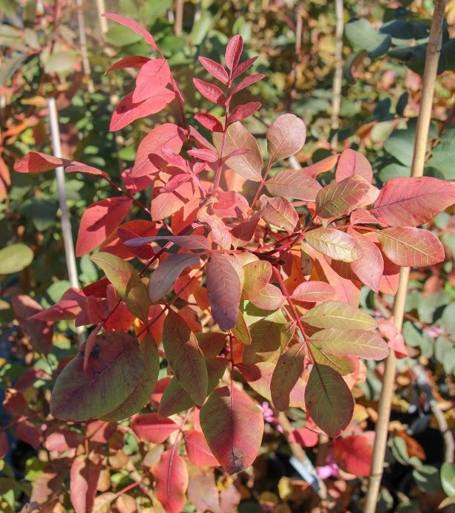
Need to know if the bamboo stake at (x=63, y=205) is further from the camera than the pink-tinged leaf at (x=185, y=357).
Yes.
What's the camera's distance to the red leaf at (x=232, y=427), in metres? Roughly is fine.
~0.57 metres.
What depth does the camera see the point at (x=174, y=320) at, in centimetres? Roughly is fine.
~56 centimetres.
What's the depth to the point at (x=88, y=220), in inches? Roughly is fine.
~27 inches.
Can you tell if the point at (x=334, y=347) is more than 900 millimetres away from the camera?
No.
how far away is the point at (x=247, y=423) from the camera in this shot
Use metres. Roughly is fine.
~0.58 metres.
